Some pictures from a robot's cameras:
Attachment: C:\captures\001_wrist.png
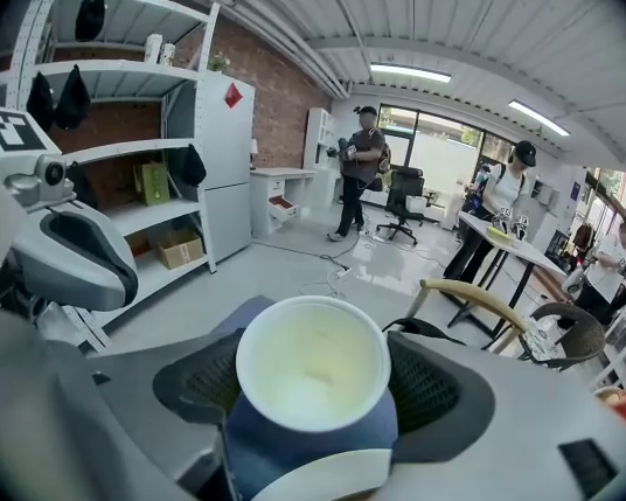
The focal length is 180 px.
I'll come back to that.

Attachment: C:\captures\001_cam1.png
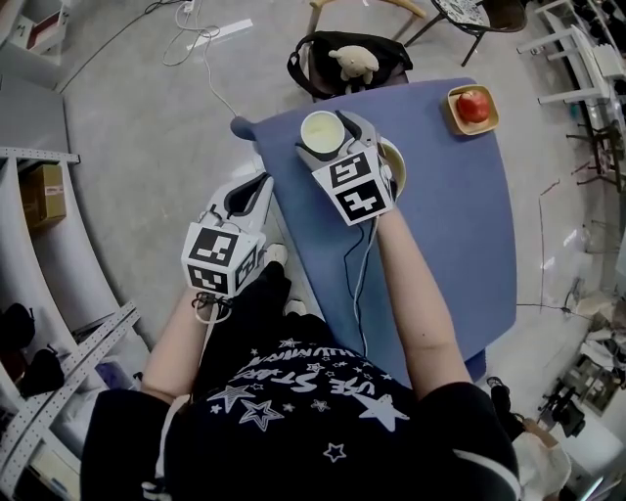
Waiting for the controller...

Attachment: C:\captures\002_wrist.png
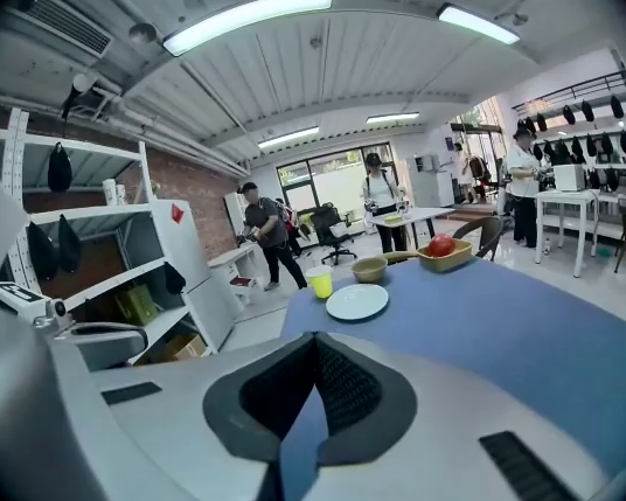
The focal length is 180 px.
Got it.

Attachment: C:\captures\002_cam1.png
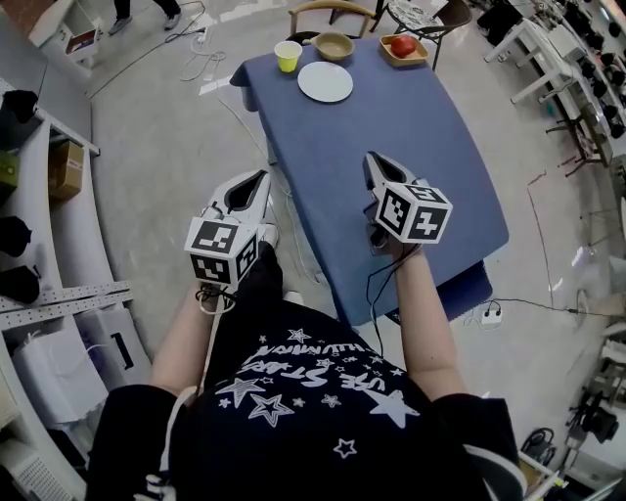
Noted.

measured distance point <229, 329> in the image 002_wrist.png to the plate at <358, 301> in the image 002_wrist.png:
1.90 m.
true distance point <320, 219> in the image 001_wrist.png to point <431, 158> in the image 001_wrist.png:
3.16 m.
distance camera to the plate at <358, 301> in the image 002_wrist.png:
0.43 m.
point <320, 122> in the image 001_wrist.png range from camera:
2.78 m.
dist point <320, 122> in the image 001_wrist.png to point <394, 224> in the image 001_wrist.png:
2.26 m.
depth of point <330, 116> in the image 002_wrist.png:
3.10 m.
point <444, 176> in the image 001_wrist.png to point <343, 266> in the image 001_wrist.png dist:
3.73 m.
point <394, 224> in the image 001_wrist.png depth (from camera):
2.66 m.
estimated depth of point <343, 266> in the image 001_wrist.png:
1.74 m.
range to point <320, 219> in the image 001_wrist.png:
2.84 m.
